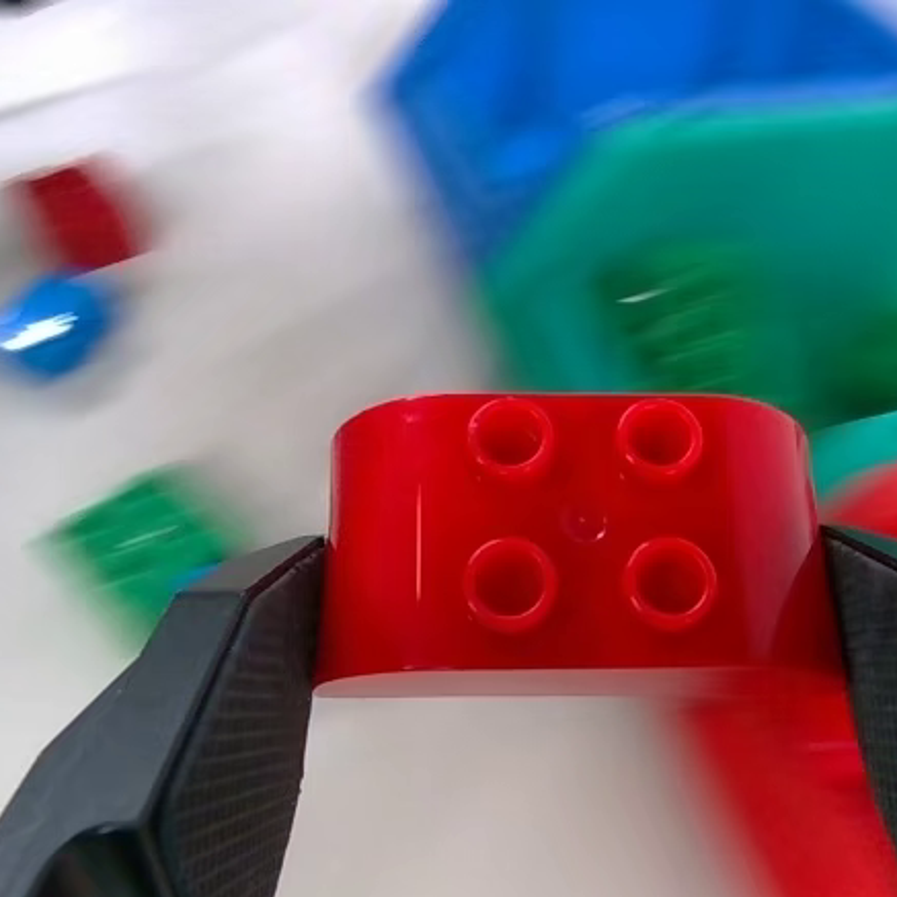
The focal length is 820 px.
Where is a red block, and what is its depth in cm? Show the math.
Pixel: (567, 542)
Endpoints: (329, 543), (813, 543)
Size in the image = 813 − 329 = 484 px
Physical size ≈ 5.7 cm
Distance from the camera = focal length × physical size / size in the image = 820 × 5.7 / 484 = 9.7 cm
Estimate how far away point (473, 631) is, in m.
0.086
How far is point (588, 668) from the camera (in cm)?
8.5
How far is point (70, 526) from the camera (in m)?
0.193
